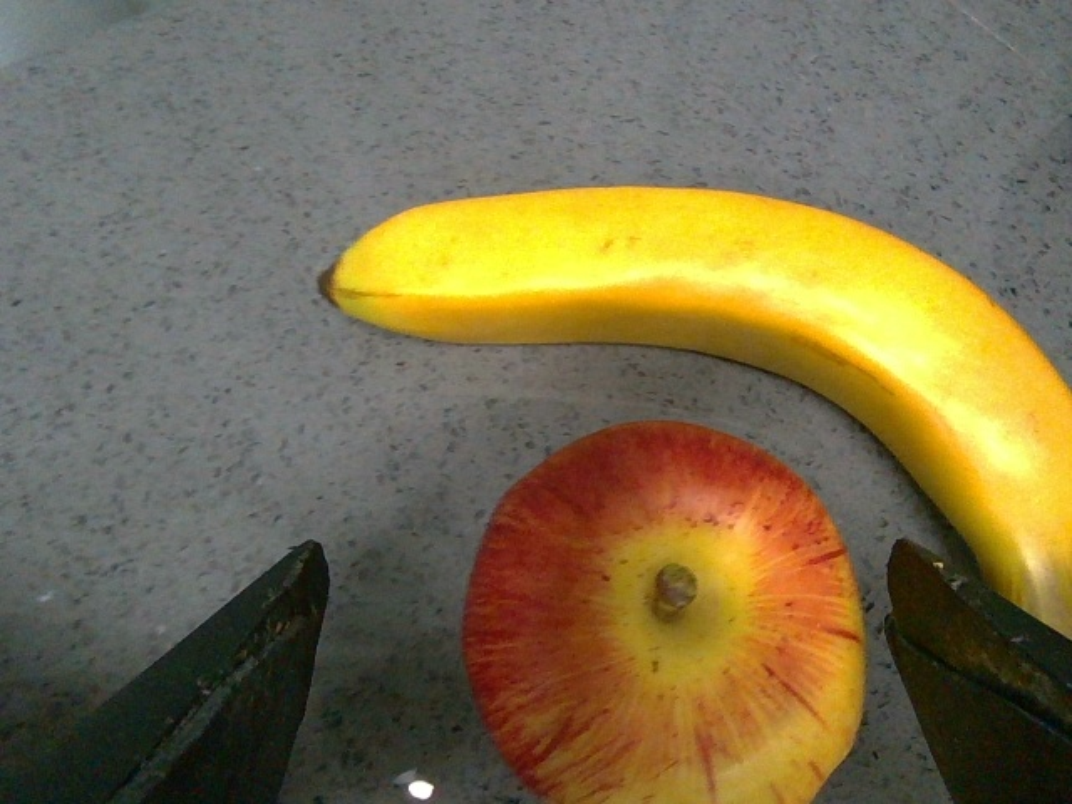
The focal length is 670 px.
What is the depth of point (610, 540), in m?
0.10
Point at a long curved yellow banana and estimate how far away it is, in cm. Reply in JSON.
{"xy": [806, 293], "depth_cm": 14.9}
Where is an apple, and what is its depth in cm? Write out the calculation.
Position in the image: (664, 623)
Endpoints: (464, 612), (861, 612)
Span in the image = 861 − 464 = 397 px
Real span ≈ 6.0 cm
Depth = focal length × real span ÷ span in the image = 670 × 6.0 ÷ 397 = 10.1 cm
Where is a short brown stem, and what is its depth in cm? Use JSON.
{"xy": [675, 582], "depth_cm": 9.9}
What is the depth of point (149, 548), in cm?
16.6
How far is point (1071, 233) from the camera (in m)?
0.19
